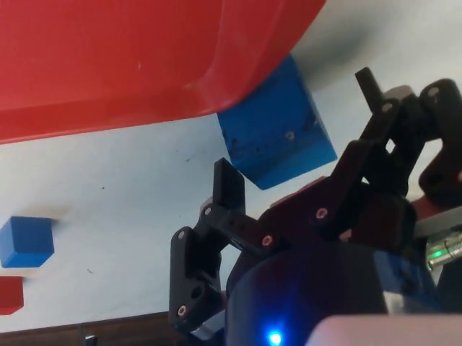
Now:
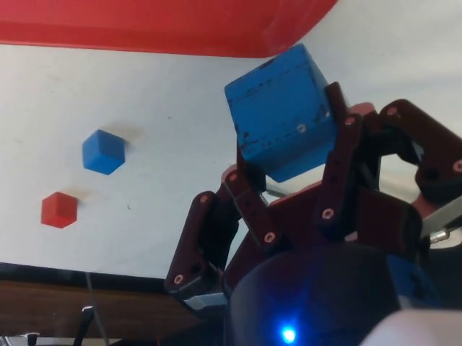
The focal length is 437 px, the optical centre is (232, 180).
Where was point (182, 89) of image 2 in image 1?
[107, 159]
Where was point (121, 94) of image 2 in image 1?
[23, 179]
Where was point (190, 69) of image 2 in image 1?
[109, 137]
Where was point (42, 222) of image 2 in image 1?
out of view
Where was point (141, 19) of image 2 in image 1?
[5, 97]
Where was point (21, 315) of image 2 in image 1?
out of view
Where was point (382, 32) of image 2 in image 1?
[374, 50]
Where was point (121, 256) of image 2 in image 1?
[101, 305]
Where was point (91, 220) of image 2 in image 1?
[49, 288]
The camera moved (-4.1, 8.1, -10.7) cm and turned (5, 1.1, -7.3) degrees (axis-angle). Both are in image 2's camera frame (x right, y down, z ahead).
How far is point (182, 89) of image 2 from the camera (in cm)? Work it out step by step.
Same point in image 1: (107, 159)
Lens distortion: small
Without the rotation = (107, 159) rotated by (-5, -1.1, 7.3) degrees = (99, 181)
Parallax in y = 181 − 89 = 92 px
Pixels from centre = 181 − 180 = 1 px
Depth = (focal length × move down − pixels from centre × move ahead) ÷ parallax = (437 × 8.1 − 1 × (-10.7)) ÷ 92 = (3539.7 − (-10.7)) ÷ 92 = 3550.4 ÷ 92 = 38.6 cm
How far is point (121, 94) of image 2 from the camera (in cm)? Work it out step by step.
Same point in image 1: (23, 179)
Lens distortion: small
Without the rotation = (23, 179) rotated by (-5, -1.1, 7.3) degrees = (12, 190)
Parallax in x = 12 − 121 = -109 px
Pixels from centre = 12 − 232 = -220 px
Depth = (focal length × move right − pixels from centre × move ahead) ÷ parallax = (437 × (-4.1) − (-220) × (-10.7)) ÷ (-109) = (-1791.7 − 2354) ÷ (-109) = -4145.7 ÷ (-109) = 38.0 cm
